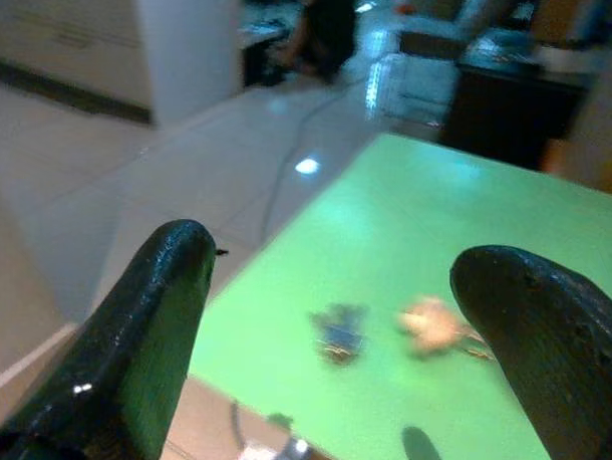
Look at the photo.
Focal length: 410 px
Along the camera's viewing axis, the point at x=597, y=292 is 7.2 centimeters out.
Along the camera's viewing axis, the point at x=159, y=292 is 7.0 centimeters out.
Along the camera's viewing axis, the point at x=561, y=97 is 82.4 centimeters out.
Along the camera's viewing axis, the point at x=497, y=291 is 8.7 centimeters out.
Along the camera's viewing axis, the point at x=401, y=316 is 30.3 centimeters out.
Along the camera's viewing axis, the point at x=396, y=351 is 27.8 centimeters out.
